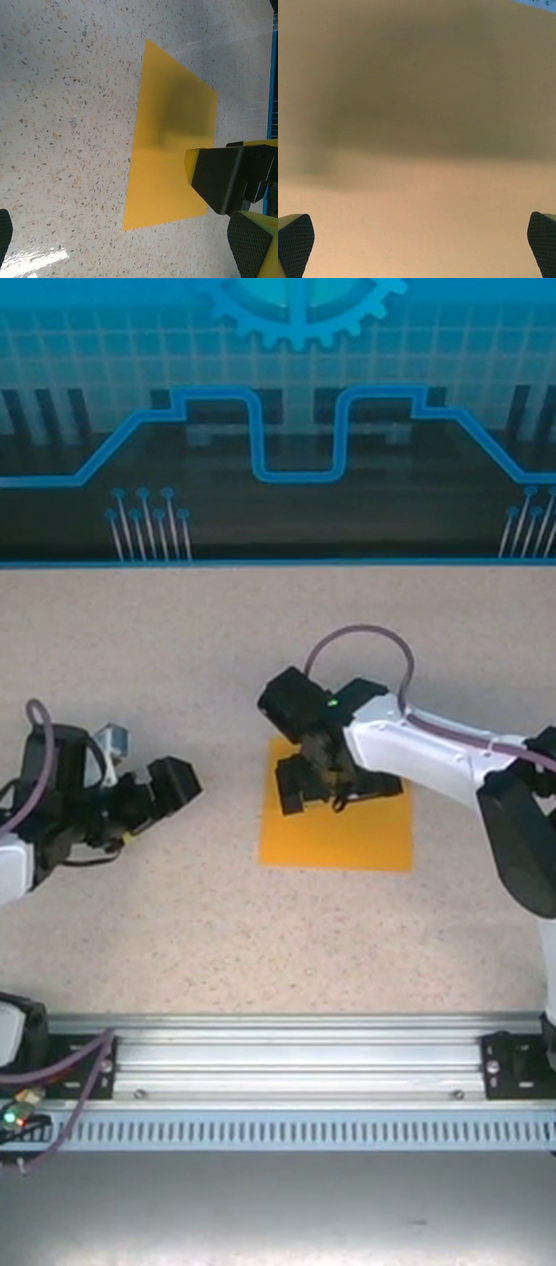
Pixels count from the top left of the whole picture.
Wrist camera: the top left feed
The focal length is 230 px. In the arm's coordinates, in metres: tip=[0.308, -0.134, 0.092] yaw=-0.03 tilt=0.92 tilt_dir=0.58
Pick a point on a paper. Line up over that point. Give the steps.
Paper: pixel (162, 163)
Going straight down, the gripper lands at: (29, 189)
Offset right in the picture: about 0.158 m
Offset up in the picture: about 0.007 m
Picture right, in the arm's axes = (cos(yaw), sin(yaw)) = (cos(-0.03), sin(-0.03)) = (1.000, -0.030)
Picture up, in the arm's axes = (-sin(yaw), cos(yaw)) = (0.030, 1.000)
Move = offset right * picture right + offset up * picture up = 0.158 * (1.000, -0.030) + 0.007 * (0.030, 1.000) = (0.158, 0.002) m
Target = tip + move = (0.308, -0.134) + (0.158, 0.002) = (0.466, -0.132) m
Length of the move = sqrt(0.158^2 + 0.002^2) = 0.158 m
Already lined up (within 0.02 m)? 0.158 >= 0.02, so no
